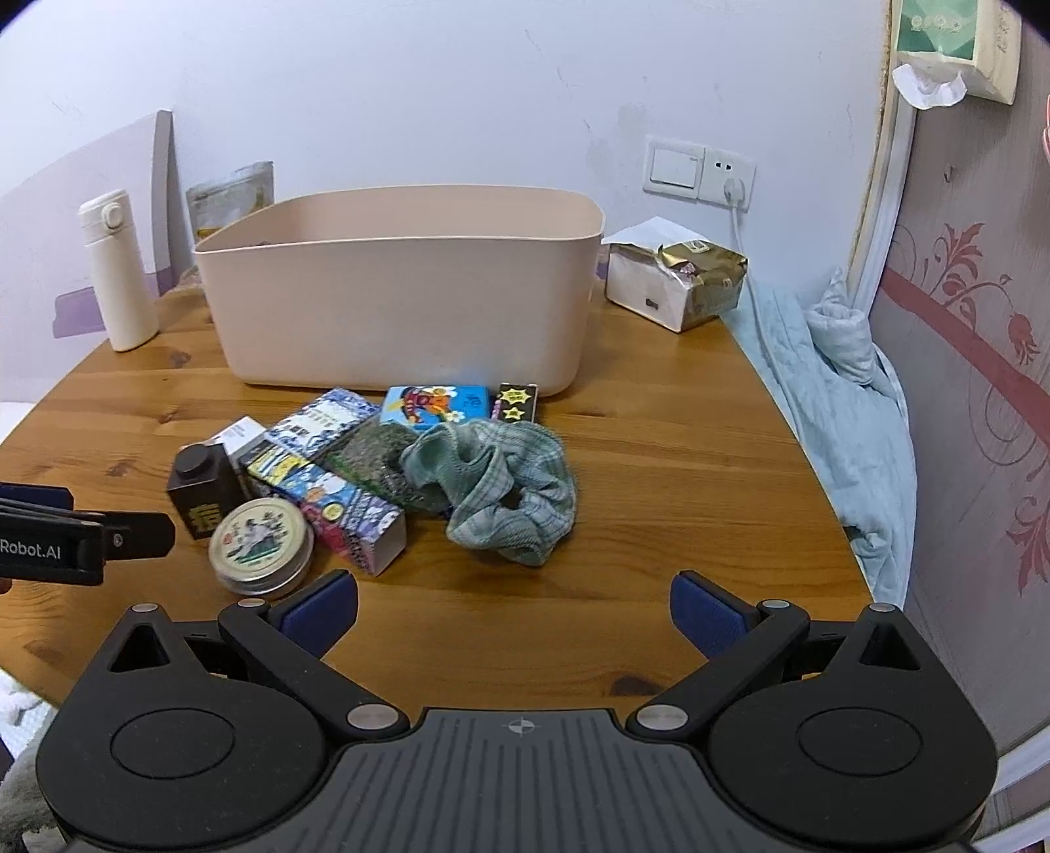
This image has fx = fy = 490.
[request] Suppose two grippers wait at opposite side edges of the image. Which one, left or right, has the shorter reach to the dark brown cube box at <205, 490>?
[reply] left
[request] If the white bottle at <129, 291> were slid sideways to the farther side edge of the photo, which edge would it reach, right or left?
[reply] right
